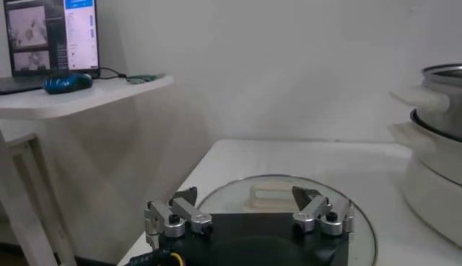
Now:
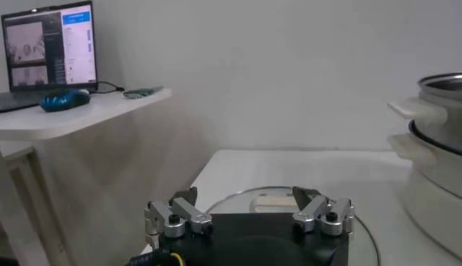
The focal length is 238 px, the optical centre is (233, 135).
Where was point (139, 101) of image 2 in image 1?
[142, 86]
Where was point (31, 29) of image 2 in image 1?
[33, 13]
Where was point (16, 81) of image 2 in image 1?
[18, 66]
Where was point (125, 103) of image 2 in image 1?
[128, 88]
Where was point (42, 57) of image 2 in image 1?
[45, 42]
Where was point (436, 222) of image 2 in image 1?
[434, 209]
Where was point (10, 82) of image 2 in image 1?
[12, 66]
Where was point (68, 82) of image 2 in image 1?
[70, 67]
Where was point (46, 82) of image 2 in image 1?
[48, 68]
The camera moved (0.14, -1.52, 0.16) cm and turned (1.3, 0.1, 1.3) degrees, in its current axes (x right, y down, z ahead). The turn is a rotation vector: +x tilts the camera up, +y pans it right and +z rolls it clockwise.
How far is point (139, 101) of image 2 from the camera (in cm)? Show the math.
In image 1: (142, 86)
Lens distortion: small
Without the rotation = (142, 86) rotated by (-1.3, -0.1, -1.3) degrees = (141, 94)
Disparity in y = 94 - 101 = -7 px, too small to triangulate
Estimated depth ≈ 48.5 cm
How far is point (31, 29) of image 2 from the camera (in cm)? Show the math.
In image 1: (33, 13)
Lens distortion: small
Without the rotation = (33, 13) rotated by (-1.3, -0.1, -1.3) degrees = (32, 24)
Disparity in y = 24 - 29 = -5 px, too small to triangulate
Estimated depth ≈ 74.6 cm
